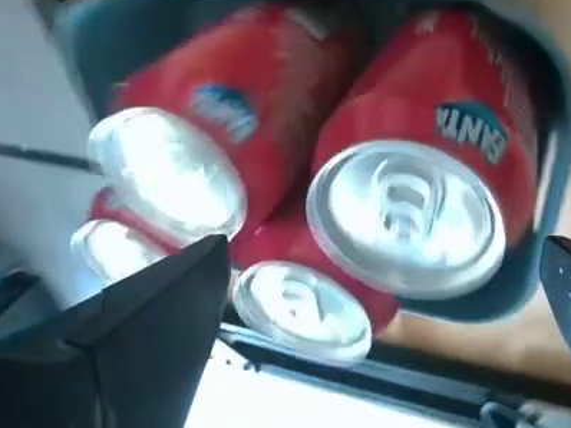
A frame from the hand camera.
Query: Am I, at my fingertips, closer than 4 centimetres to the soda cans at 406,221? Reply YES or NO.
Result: YES
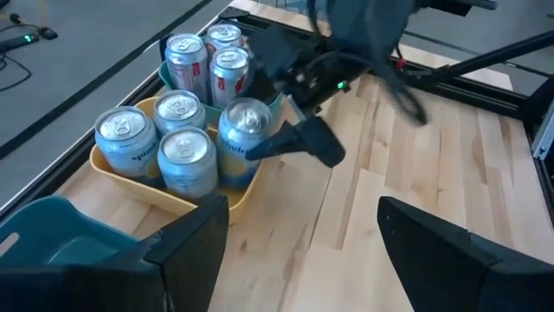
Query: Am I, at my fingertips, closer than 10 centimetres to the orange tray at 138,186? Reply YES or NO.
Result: NO
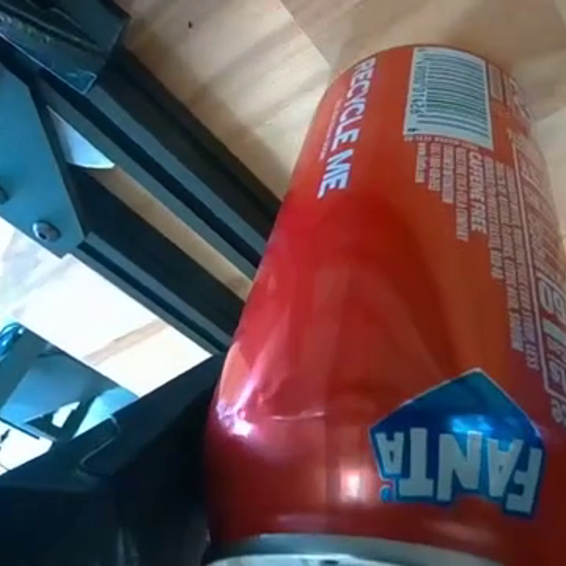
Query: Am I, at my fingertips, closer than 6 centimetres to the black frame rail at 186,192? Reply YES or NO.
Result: NO
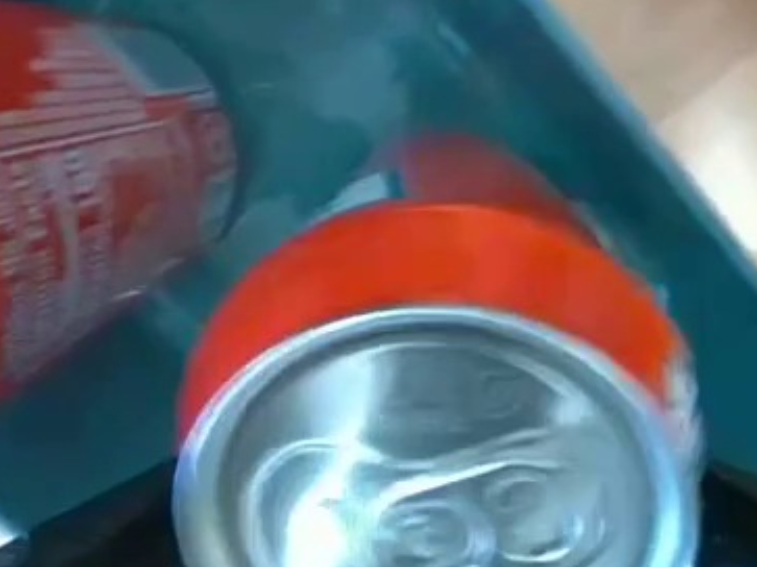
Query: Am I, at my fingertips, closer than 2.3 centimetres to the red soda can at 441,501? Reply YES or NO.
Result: NO
